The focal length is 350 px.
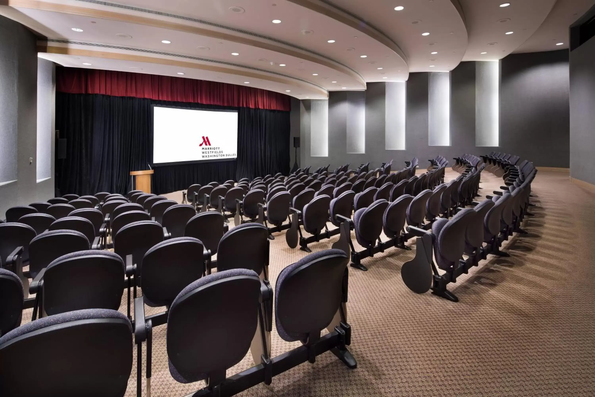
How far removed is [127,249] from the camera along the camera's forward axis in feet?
9.92

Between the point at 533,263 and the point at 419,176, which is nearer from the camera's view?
the point at 533,263

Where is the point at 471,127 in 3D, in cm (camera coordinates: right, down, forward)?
(759, -311, 1507)

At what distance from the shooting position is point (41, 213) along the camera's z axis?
4.09m

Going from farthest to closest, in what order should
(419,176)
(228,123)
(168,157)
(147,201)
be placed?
1. (228,123)
2. (168,157)
3. (419,176)
4. (147,201)

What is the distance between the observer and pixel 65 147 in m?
9.43

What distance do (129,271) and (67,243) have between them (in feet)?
2.38

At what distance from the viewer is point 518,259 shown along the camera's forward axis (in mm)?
3980

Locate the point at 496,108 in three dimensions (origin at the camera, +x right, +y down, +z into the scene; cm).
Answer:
(874, -393, 1512)

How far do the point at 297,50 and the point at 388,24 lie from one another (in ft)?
7.94

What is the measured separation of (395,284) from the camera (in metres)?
3.44

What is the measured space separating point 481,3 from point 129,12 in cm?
757

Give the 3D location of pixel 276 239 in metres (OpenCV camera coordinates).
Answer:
(-0.34, 0.66, 5.59)

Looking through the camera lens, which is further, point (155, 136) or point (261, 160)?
point (261, 160)

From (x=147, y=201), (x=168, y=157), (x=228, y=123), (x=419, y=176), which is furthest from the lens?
(x=228, y=123)

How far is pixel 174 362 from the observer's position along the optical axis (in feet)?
5.07

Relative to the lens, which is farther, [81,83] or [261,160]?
[261,160]

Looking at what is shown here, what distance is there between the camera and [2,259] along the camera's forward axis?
3.34 metres

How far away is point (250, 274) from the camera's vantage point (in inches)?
62.8

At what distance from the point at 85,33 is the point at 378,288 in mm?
7893

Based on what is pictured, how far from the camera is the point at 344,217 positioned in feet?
14.9

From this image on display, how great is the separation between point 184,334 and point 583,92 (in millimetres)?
12000

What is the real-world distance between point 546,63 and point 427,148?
17.9 feet
